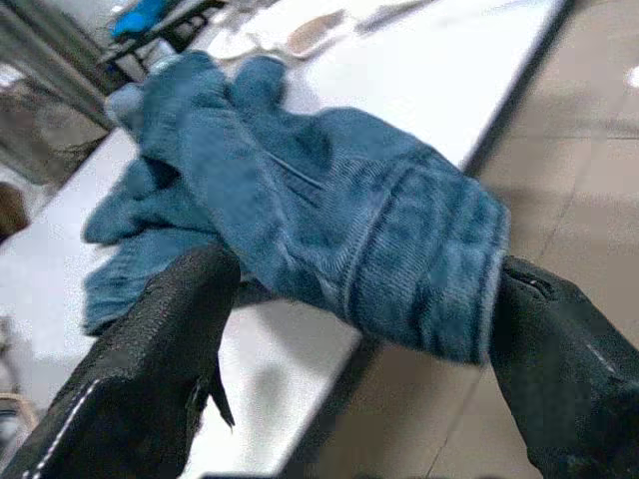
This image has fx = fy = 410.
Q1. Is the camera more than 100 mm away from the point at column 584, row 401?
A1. no

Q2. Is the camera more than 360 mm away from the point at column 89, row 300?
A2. no

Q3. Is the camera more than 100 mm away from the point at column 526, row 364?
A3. no

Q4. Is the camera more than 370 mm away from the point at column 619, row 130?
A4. yes

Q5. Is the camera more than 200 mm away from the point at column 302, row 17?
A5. yes

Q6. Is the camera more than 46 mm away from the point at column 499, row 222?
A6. yes

